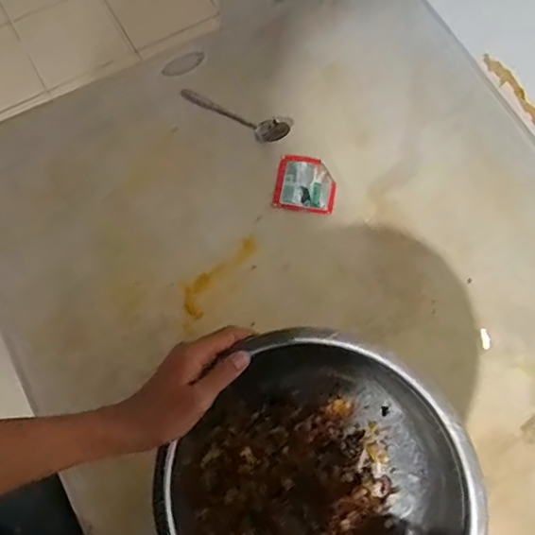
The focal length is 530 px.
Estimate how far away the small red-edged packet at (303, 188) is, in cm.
72.0
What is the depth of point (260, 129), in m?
0.73
